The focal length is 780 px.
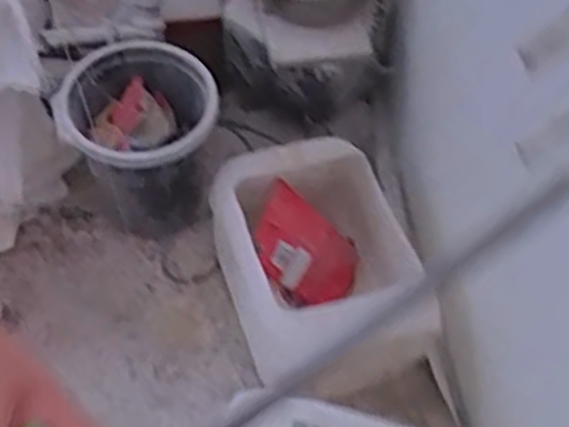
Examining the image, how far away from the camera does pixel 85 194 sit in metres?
1.55

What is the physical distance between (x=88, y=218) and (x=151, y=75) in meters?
0.31

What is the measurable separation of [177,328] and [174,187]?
25.7cm

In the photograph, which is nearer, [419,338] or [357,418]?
[357,418]

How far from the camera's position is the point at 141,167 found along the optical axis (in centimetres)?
127.5

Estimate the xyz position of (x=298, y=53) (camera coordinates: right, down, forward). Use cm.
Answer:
(2.6, -29.4, 143.8)

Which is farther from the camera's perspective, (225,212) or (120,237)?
(120,237)

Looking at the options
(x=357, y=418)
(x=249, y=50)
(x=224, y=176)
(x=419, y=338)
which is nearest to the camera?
(x=357, y=418)

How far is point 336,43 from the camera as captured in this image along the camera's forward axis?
141.7cm

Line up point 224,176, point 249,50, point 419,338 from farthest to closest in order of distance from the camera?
point 249,50 > point 224,176 > point 419,338

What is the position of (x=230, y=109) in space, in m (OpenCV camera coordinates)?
(-0.117, -0.227, 1.708)

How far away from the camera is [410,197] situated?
1.56 metres

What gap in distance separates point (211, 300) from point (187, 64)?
1.410 feet

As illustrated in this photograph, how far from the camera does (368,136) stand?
5.654 ft

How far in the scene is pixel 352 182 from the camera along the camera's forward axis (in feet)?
4.52

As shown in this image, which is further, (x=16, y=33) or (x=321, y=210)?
(x=321, y=210)

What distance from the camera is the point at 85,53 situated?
1491 millimetres

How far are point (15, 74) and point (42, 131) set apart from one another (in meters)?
0.31

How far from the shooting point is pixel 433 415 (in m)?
1.31

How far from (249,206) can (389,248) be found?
25.0 centimetres

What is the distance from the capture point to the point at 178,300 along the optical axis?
146.0 cm

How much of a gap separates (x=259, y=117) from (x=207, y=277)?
0.39m

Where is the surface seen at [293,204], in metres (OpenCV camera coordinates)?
(0.016, -0.015, 1.396)
